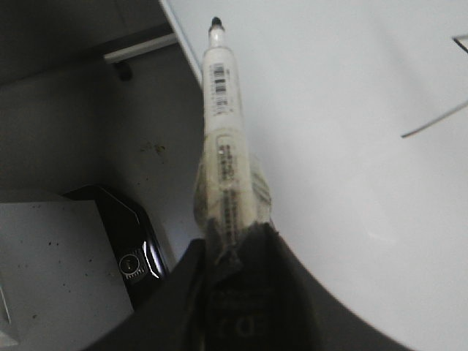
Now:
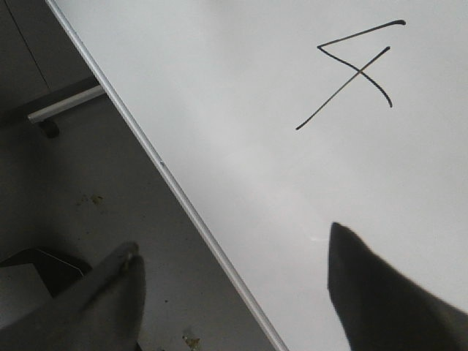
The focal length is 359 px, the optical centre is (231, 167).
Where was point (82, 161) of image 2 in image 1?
[149, 109]
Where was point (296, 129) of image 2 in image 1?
[401, 136]
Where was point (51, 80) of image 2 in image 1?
[130, 22]
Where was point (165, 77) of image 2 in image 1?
[251, 45]
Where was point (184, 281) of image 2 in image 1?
hidden
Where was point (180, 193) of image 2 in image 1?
hidden
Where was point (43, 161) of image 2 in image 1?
[114, 103]
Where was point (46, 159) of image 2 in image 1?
[117, 102]
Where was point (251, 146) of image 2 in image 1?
[338, 142]
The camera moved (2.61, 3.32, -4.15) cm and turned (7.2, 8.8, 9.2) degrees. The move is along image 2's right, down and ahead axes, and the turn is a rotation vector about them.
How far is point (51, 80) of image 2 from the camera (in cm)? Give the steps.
Same point in image 1: (130, 22)
Lens distortion: small
Corrected for the turn = (130, 22) rotated by (-7.2, -8.8, -9.2) degrees = (54, 88)
Shift in y = 88 - 80 = 8 px, too small to triangulate
Depth by eye ≈ 118.0 cm
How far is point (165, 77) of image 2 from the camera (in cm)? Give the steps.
Same point in image 1: (251, 45)
Lens distortion: small
Corrected for the turn = (251, 45) rotated by (-7.2, -8.8, -9.2) degrees = (180, 96)
Shift in y = 96 - 77 = 19 px
Pixels from centre = 96 - 167 = -71 px
Depth = (focal length × move down - pixels from centre × move ahead) / shift = (359 × 3.32 - (-71) × (-4.15)) / 19 = (1191.88 - 294.65) / 19 = 897.23 / 19 = 47.2 cm
